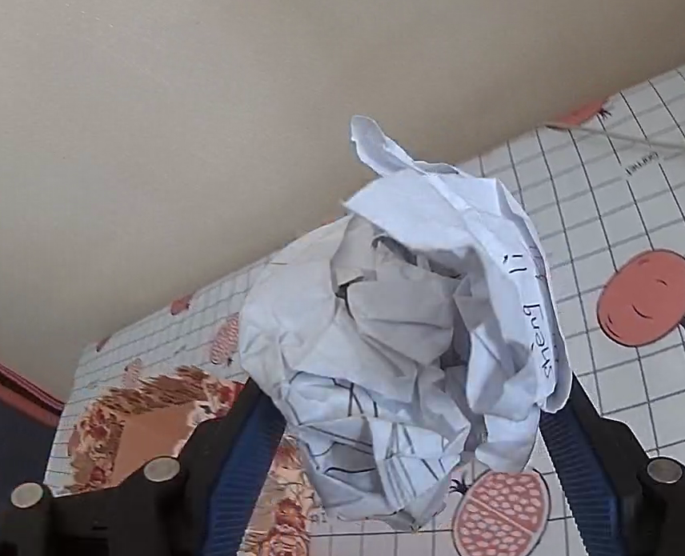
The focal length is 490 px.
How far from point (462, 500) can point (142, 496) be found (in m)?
0.257

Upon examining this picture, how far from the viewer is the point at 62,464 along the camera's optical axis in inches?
29.15

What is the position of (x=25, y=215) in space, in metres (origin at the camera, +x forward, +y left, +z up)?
(0.721, 0.555, 0.095)

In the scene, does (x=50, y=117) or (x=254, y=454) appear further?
(x=50, y=117)

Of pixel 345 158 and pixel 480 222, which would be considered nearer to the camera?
pixel 480 222

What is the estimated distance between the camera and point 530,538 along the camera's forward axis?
24.1 centimetres

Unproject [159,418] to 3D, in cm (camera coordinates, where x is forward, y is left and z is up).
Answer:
(46.1, 18.7, -14.2)

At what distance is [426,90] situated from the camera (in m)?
0.462

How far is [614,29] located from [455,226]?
421 mm

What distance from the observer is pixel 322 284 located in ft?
0.342

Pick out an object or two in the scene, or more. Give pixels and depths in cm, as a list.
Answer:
- crumpled paper ball [414,342]: 9.2 cm

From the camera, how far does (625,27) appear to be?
36.1cm

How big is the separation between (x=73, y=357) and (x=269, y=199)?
3.044 ft

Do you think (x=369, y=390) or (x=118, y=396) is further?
(x=118, y=396)

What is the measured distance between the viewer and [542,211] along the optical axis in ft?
1.178

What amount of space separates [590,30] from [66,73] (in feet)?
1.892

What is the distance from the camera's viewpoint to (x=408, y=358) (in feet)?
0.302

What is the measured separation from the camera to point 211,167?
23.09 inches
